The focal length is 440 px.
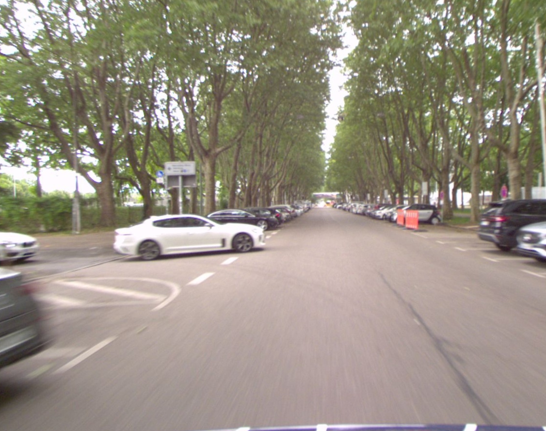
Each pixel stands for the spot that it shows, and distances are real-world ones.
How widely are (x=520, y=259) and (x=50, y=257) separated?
53.5 ft

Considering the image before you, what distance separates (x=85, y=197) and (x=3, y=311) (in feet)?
94.3

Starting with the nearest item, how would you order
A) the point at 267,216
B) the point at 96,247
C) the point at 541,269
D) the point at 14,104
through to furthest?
the point at 541,269, the point at 96,247, the point at 267,216, the point at 14,104

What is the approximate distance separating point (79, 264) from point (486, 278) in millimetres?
12401

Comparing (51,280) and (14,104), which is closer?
(51,280)

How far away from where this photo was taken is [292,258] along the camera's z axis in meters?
13.5

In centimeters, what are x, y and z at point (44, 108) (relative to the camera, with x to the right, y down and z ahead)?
(-1466, -704, 3085)

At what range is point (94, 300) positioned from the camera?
892 cm

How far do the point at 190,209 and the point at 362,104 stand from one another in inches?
1066

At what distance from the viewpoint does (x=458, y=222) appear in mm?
32595

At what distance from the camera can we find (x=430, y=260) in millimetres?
11938

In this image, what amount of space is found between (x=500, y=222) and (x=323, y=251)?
18.4 ft

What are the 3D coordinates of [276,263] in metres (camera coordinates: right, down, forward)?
(0.19, 1.34, 12.63)

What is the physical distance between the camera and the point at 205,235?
48.0ft

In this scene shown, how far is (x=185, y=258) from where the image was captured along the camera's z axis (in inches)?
612

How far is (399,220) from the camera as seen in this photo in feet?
93.2

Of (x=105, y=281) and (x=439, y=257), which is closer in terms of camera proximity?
(x=105, y=281)

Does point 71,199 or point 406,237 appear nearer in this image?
point 406,237

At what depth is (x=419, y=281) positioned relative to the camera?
28.9 feet

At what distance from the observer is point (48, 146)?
37.2 metres

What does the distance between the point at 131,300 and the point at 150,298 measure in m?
0.36

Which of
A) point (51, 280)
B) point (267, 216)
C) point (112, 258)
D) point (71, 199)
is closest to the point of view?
point (51, 280)

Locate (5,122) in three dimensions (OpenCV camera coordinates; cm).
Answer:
(-1604, -570, 2903)
